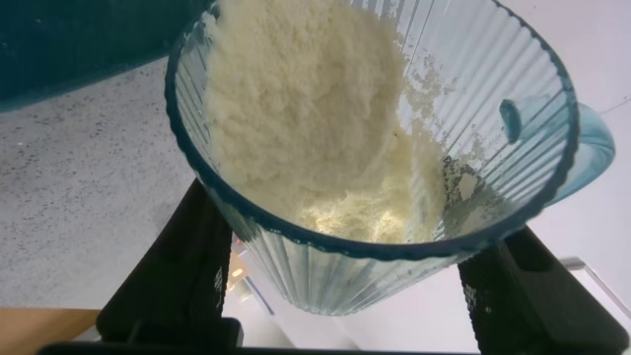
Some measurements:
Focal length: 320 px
> Say the depth of the point at column 149, row 45. Report lengths in inches. Answer in JSON.
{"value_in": 5.0}
> Work out how far the point at column 81, row 285 is from the camera's viewpoint. Report lengths in inches. Answer in JSON.
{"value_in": 19.9}
> Pick the farther one: the point at column 142, row 320 or the point at column 39, row 143. Answer in JSON.
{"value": "point at column 39, row 143"}
> What depth does the camera see the point at column 92, row 40 at, in inches? Answer in JSON.
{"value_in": 4.7}
